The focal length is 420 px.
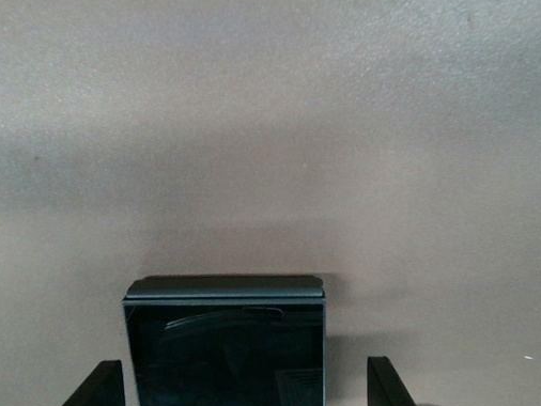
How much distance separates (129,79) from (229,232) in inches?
2.47

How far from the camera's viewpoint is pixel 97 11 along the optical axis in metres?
0.136

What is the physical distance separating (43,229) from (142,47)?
77mm

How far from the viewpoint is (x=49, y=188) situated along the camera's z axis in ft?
0.495

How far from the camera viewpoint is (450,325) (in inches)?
6.16

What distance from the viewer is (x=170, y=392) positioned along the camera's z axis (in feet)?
0.474

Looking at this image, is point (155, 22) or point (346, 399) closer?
point (155, 22)

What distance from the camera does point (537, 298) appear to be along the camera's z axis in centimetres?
15.2

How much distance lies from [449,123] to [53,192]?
14.2cm

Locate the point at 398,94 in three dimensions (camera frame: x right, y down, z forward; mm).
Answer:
(42, -36, 138)

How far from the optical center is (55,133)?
146 mm

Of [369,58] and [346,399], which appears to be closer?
[369,58]

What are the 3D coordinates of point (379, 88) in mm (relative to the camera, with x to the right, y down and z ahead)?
(36, -38, 137)

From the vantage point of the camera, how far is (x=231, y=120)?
0.142 meters

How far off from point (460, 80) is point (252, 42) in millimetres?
69

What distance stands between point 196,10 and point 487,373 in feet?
0.565

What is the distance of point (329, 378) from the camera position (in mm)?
165

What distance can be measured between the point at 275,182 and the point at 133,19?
0.071 m

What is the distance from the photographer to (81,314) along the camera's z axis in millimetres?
162

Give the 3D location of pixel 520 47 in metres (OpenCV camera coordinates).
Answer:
(0.080, -0.050, 0.132)

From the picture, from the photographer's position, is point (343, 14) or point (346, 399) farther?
point (346, 399)
